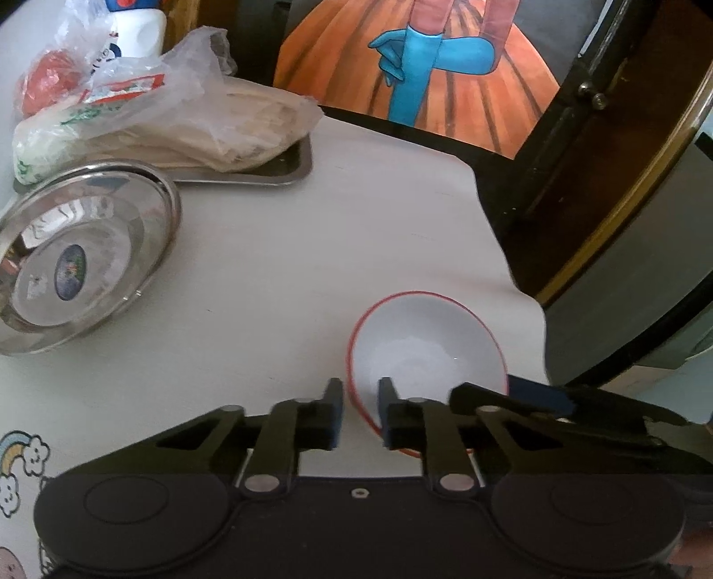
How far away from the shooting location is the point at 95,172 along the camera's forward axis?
0.581ft

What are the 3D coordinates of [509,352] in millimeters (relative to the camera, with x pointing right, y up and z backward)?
(112, -34, -231)

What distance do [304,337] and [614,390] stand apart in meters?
0.789

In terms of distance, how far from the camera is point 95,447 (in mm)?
117

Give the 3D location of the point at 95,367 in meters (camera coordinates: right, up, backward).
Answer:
(-0.147, -0.034, -0.140)

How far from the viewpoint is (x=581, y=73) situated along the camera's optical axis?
51.1 centimetres

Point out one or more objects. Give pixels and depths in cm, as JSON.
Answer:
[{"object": "bowl", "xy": [428, 348], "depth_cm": 18.4}, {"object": "tray", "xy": [285, 171], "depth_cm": 26.5}, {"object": "bench", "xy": [321, 231], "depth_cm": 24.9}]

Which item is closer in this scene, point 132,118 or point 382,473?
point 382,473

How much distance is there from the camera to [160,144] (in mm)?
206

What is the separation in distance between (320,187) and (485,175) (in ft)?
2.211

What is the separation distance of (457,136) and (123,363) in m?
0.776

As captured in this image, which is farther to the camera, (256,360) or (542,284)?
(542,284)

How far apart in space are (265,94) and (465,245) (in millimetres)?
229

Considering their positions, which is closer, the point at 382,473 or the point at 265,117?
the point at 382,473

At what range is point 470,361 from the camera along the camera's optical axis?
0.586ft

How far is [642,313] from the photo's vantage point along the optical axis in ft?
1.702

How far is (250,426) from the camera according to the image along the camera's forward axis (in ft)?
0.293

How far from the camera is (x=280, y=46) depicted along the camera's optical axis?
472 millimetres
